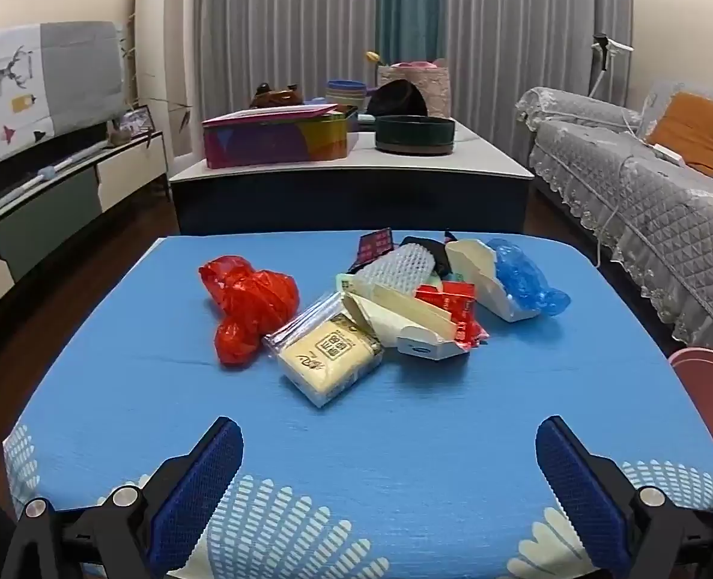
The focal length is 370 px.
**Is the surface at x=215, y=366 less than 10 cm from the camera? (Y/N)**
N

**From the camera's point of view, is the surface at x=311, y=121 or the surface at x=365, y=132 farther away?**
It's the surface at x=365, y=132.

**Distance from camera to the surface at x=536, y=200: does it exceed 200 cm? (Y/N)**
N

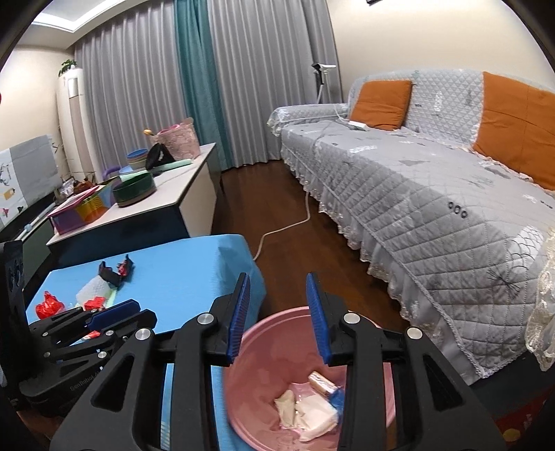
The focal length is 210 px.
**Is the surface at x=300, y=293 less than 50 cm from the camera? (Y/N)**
N

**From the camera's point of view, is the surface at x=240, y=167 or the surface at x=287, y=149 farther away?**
It's the surface at x=240, y=167.

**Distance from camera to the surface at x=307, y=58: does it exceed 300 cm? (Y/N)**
N

